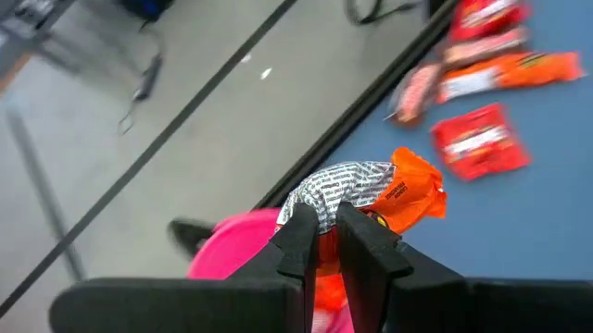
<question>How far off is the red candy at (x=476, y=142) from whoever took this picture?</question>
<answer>Depth: 31.5 centimeters.</answer>
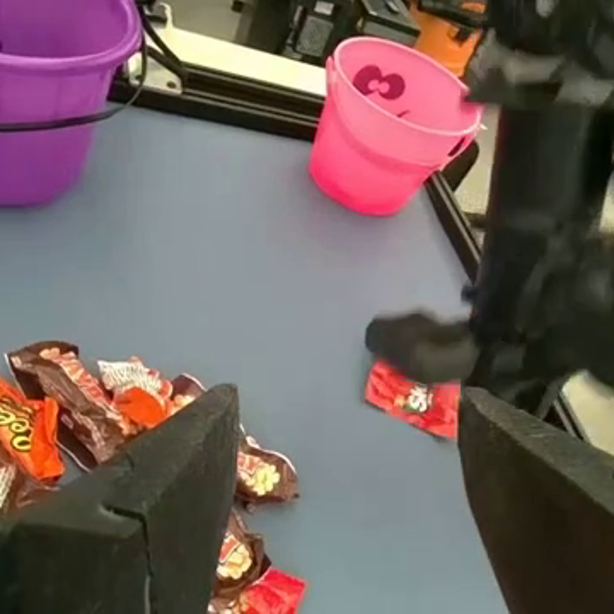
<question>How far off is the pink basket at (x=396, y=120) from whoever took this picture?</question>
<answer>Depth: 45.5 centimeters.</answer>
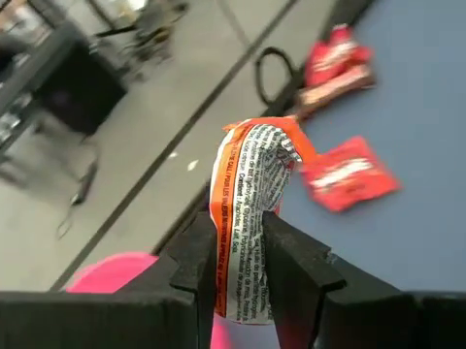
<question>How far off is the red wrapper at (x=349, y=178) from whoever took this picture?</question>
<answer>Depth: 32.3 centimeters.</answer>
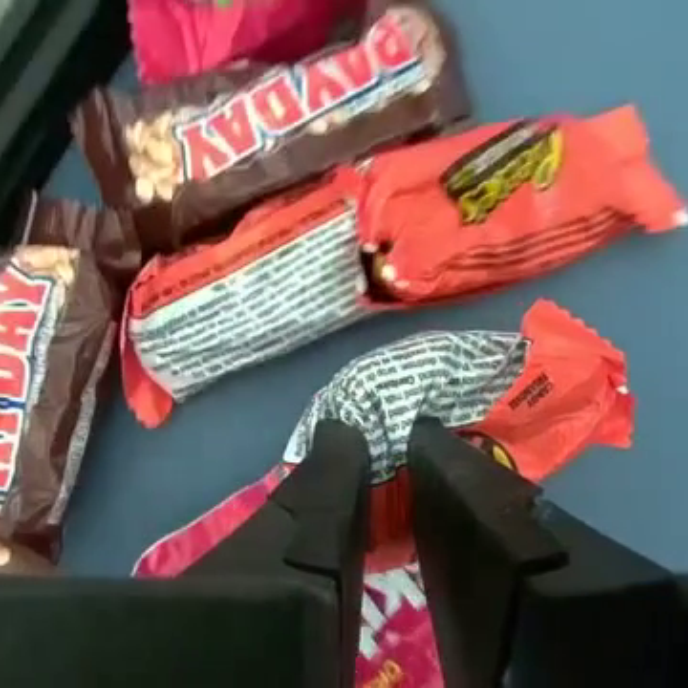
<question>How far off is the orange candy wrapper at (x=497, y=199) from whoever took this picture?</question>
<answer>Depth: 13.1 centimeters.</answer>
